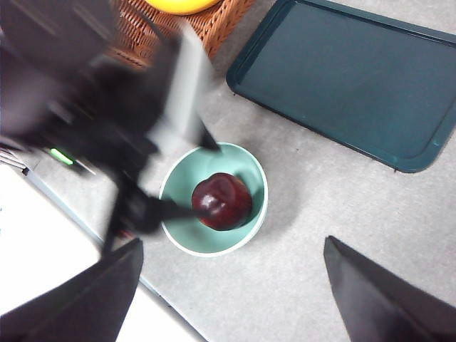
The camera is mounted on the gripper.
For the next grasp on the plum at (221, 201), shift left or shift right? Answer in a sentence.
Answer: The side of the gripper that the plum at (221, 201) is on is the left.
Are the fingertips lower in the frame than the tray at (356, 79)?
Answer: Yes.
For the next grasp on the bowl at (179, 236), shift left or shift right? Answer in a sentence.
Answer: The side of the gripper that the bowl at (179, 236) is on is the left.
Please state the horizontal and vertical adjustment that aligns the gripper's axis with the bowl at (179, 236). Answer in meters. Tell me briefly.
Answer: Move 0.057 meters to the left and 0.116 meters down.
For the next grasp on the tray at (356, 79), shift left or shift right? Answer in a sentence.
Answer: The side of the gripper that the tray at (356, 79) is on is the right.
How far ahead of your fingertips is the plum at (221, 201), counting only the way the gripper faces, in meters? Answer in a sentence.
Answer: Along where the gripper points, the separation between its tips and the plum at (221, 201) is 0.181 meters.
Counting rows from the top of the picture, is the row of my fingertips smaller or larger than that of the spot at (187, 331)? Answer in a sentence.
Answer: The row number is smaller for the fingertips.
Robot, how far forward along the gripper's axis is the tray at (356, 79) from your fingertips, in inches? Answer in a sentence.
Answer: The along-axis distance from the fingertips to the tray at (356, 79) works out to 11.1 inches.
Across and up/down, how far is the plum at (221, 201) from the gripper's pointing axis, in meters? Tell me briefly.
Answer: Shift 0.012 meters to the left and 0.073 meters down.
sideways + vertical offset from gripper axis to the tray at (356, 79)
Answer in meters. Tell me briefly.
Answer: It's 0.142 meters to the right and 0.035 meters up.
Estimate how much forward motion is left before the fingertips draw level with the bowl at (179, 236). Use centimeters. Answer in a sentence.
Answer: Projected onto the approach axis, the distance from the fingertips to the bowl at (179, 236) comes to 18.7 centimeters.
